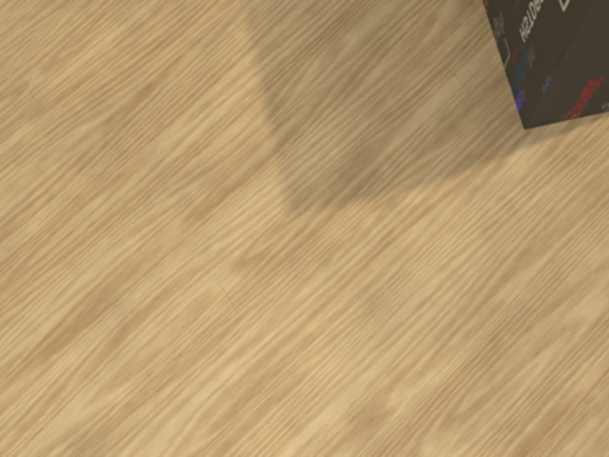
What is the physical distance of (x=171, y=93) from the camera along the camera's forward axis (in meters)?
0.475

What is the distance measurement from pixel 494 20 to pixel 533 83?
0.062 m

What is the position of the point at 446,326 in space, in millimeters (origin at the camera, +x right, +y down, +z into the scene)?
(76, 52, 428)

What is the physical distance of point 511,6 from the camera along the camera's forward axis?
0.434m

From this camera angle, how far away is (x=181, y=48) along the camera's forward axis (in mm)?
484

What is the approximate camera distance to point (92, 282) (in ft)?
1.454

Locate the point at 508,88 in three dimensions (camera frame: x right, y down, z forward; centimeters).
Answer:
(11.8, -8.1, 46.7)

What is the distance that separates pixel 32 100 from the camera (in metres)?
0.478

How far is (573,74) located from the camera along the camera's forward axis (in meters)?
0.400

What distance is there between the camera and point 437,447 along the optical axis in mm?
410

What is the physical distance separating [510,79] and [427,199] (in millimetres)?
86

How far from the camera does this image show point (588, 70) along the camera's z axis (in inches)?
15.72

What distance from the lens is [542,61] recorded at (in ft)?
1.330

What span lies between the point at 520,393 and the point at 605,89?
16.6 cm

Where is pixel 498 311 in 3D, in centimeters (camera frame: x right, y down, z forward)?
(10.3, 4.4, 42.9)
